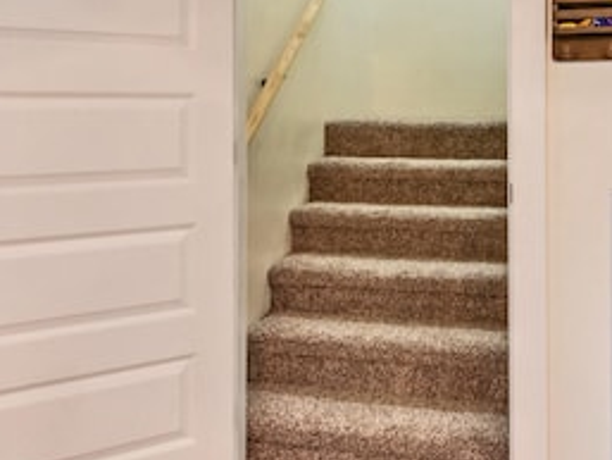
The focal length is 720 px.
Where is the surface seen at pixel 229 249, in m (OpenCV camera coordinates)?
(-0.21, 0.04, 2.19)

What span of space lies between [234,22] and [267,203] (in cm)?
86

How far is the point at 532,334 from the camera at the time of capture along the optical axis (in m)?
1.98

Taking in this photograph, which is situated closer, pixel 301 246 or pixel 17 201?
pixel 17 201

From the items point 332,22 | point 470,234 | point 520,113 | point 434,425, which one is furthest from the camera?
point 332,22

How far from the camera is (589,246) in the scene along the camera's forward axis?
6.27 ft

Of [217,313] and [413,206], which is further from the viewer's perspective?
[413,206]

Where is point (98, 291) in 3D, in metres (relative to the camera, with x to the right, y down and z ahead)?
(-0.54, 0.15, 2.06)

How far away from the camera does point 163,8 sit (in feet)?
6.58

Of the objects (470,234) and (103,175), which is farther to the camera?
(470,234)

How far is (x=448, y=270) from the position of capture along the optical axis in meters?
2.67

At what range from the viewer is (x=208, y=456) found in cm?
226

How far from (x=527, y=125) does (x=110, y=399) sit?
136cm

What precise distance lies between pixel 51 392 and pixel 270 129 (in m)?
1.23

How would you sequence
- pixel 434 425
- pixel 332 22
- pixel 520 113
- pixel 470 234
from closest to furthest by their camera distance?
1. pixel 520 113
2. pixel 434 425
3. pixel 470 234
4. pixel 332 22

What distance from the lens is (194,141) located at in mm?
2106

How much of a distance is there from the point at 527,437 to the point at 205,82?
135 centimetres

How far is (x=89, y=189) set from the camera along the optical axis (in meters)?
2.01

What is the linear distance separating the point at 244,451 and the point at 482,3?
9.06 ft

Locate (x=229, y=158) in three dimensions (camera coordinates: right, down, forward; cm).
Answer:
(-22, -22, 216)

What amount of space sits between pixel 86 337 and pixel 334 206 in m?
1.31

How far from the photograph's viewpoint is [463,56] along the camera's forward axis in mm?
3971

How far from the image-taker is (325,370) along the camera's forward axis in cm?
255
